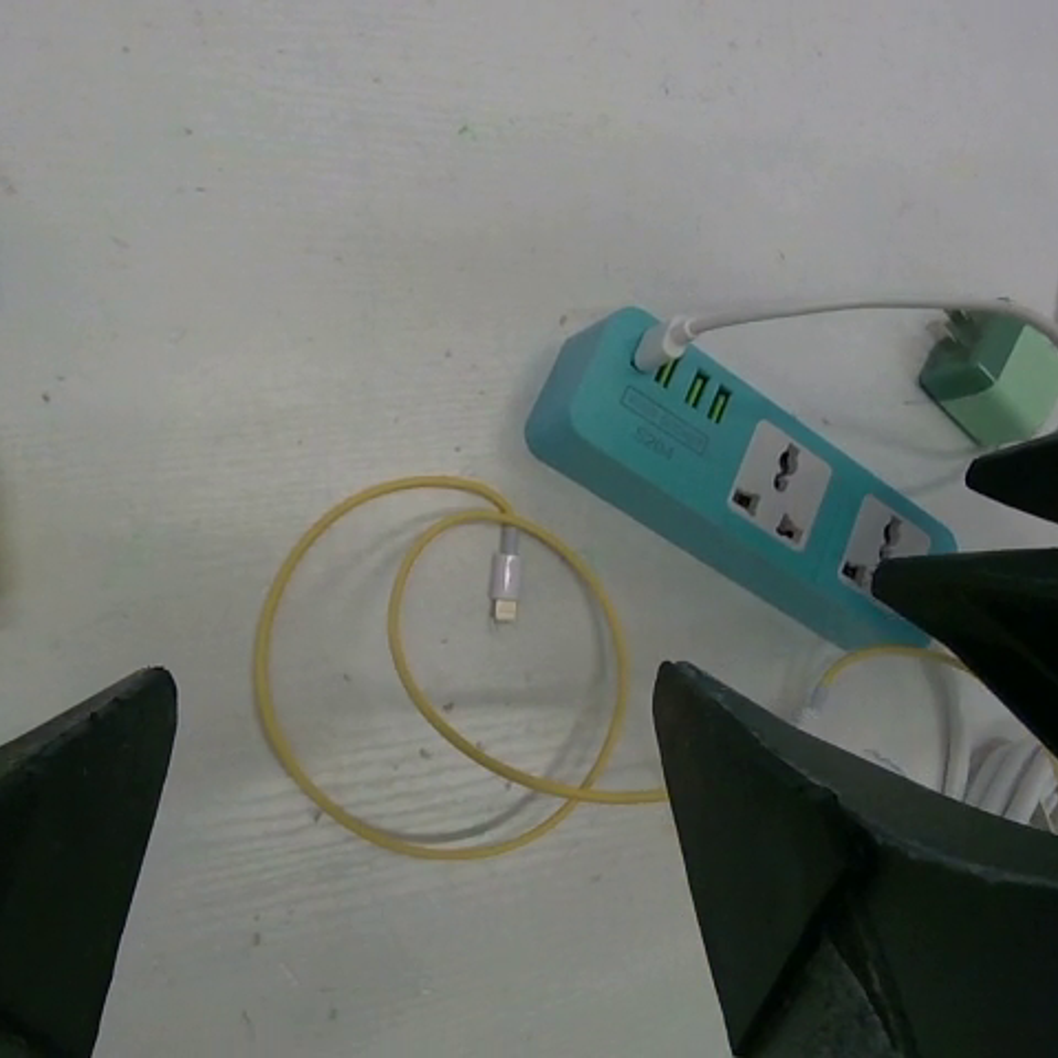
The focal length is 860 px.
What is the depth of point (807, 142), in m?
0.339
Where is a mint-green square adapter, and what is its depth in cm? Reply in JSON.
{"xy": [995, 373], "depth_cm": 32.6}
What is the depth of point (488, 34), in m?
0.291
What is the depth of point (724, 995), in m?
0.115
